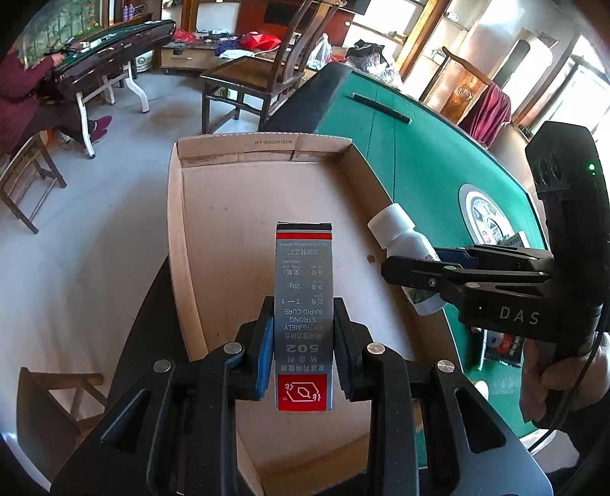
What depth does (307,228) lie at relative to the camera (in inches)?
4.57

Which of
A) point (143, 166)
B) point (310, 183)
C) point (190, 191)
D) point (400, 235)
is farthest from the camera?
point (143, 166)

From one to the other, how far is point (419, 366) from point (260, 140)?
0.755 ft

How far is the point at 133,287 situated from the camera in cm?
80.6

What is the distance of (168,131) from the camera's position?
4.070 ft

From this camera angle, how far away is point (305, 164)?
0.267 meters

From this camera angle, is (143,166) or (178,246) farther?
(143,166)

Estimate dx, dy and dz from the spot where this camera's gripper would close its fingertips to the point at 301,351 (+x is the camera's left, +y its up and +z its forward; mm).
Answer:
(0, -11, -31)

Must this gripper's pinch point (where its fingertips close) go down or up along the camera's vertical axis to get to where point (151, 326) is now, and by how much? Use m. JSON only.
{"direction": "down", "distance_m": 0.027}

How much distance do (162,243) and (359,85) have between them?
98.1cm

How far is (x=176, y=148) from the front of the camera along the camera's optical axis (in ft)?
0.597

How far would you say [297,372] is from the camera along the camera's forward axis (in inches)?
3.80

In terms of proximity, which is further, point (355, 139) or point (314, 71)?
point (314, 71)

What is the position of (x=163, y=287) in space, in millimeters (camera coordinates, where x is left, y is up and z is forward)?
(118, -32, 174)

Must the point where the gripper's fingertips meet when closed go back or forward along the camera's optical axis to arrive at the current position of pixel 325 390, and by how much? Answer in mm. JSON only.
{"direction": "back", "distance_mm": 36}

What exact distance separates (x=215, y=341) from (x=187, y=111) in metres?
1.826

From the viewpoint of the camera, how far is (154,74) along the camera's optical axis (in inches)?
62.58

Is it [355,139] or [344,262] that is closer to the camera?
[344,262]

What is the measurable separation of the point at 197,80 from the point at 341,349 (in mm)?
2461

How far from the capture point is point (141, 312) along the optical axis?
0.535ft

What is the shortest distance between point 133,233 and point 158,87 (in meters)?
1.641

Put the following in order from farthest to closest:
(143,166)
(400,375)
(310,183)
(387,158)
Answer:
(143,166), (387,158), (310,183), (400,375)

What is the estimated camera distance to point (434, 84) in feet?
3.042

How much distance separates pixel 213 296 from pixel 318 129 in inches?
11.47

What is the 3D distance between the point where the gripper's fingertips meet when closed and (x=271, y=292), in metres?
0.060

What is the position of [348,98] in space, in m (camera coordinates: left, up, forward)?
(-0.100, 0.328, 0.424)

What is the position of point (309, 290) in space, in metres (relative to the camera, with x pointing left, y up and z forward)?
(-0.003, -0.019, 0.108)
